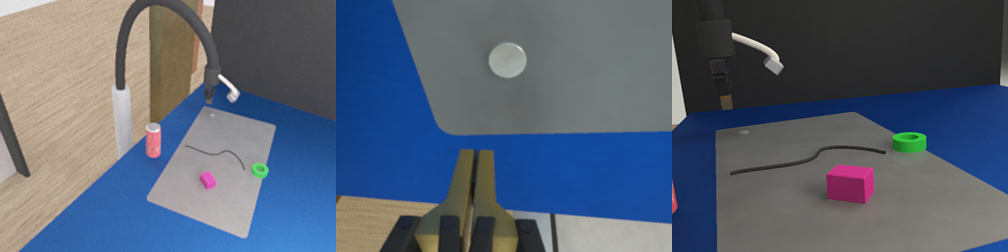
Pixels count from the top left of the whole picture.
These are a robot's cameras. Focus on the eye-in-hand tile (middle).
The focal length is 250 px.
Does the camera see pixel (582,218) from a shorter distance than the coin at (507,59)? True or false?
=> false
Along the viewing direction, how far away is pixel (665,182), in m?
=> 0.213 metres
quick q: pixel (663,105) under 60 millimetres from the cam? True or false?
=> false
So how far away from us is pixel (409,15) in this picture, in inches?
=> 5.1 inches
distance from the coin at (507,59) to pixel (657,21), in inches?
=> 3.1 inches
